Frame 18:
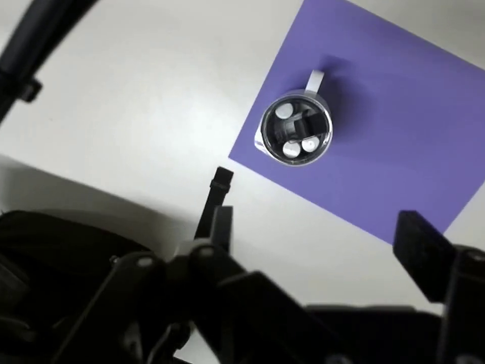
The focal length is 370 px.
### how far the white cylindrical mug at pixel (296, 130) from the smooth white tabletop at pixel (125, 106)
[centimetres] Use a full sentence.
The distance from the white cylindrical mug at pixel (296, 130) to the smooth white tabletop at pixel (125, 106) is 28.3 cm.

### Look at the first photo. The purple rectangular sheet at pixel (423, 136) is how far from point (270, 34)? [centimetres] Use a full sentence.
A straight line from point (270, 34) to the purple rectangular sheet at pixel (423, 136) would be 24.8 cm long.

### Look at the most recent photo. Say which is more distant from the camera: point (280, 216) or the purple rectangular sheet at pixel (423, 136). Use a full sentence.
Out of point (280, 216) and the purple rectangular sheet at pixel (423, 136), the one further from the camera is point (280, 216).

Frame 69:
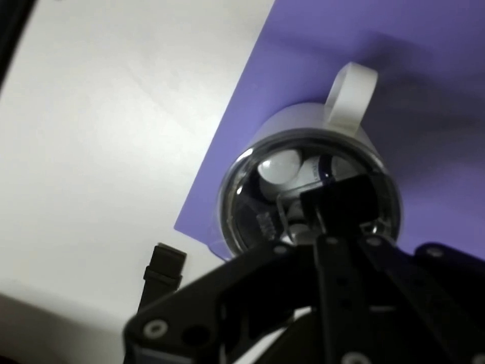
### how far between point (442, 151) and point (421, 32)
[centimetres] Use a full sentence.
Point (421, 32) lies at a distance from point (442, 151) of about 7.9 cm.

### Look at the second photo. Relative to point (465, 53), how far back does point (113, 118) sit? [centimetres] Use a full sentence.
Relative to the camera, point (113, 118) is deeper than point (465, 53) by 5.9 cm.

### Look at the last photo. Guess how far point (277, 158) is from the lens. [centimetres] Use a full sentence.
Judging by eye, point (277, 158) is 17.2 cm from the camera.

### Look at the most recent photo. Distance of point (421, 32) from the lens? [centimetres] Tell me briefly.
Point (421, 32) has a depth from the camera of 22.2 cm.

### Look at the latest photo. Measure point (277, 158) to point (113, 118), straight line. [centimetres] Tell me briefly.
As the crow flies, point (277, 158) to point (113, 118) is 15.9 cm.

